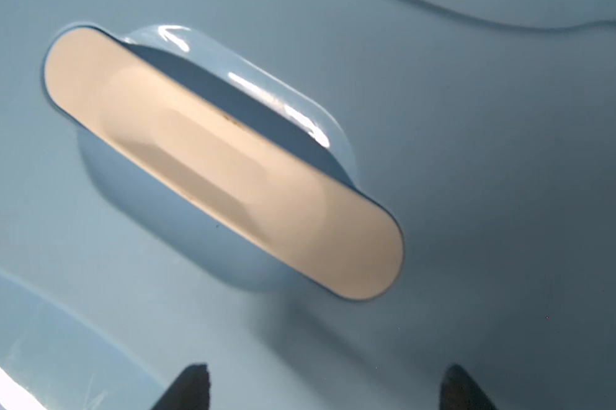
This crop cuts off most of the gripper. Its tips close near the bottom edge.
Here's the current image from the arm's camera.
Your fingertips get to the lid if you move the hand 5.5 cm to the right, 6.2 cm up and 3.9 cm forward.
